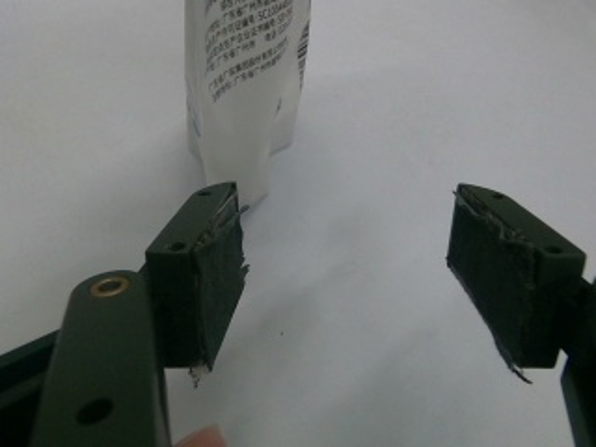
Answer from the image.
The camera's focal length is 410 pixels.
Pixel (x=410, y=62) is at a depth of 9.1 in.
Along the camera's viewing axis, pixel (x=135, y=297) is 2.8 in out.
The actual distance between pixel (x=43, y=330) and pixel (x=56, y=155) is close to 2.7 in.
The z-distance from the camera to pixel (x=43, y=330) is 4.7 in.
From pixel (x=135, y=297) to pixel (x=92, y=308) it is 0.3 in.
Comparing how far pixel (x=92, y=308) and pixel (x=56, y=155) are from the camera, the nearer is pixel (x=92, y=308).
